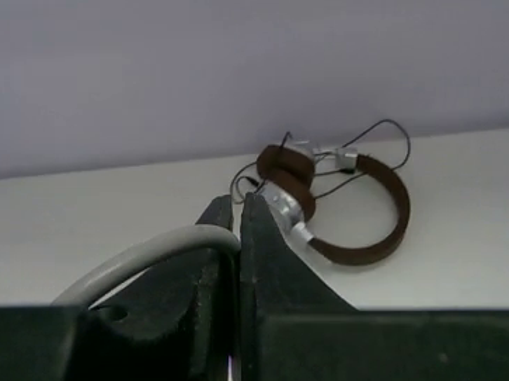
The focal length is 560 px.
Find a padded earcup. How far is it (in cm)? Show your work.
Position in the image: (274, 158)
Edges: (257, 159), (314, 172)
Apparent size = √((314 − 257)² + (172 − 159)²) = 58 px
Actual size ≈ 7.3 cm
Distance from the camera = focal length × actual size ÷ apparent size = 560 × 7.3 ÷ 58 = 70.5 cm
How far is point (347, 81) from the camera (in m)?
0.70
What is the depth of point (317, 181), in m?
0.73
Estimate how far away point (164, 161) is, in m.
0.81
